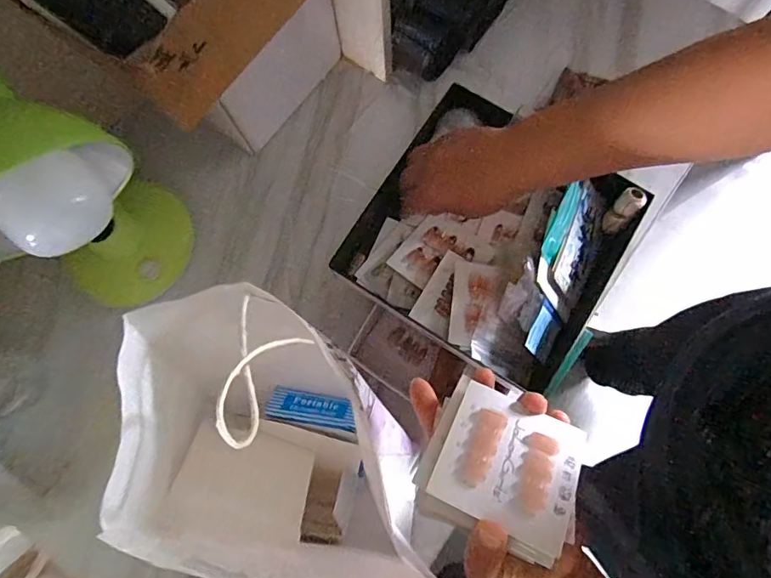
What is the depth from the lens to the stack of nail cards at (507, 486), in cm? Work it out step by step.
Edge pixels: (417, 466), (573, 539)
True span across the line of sight ~ 10.6 cm
Span in pixels = sqrt((573 - 417)**2 + (539 - 466)**2) = 172 px
Focal length ~ 490 px
Distance from the camera = focal length * true span / span in pixels = 490 * 10.6 / 172 = 30.2 cm
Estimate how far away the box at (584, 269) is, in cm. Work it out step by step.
Edge pixels: (513, 115), (367, 376)
True span across the line of sight ~ 29.0 cm
Span in pixels = sqrt((513 - 367)**2 + (376 - 115)**2) = 299 px
Distance from the camera = focal length * true span / span in pixels = 490 * 29.0 / 299 = 47.5 cm
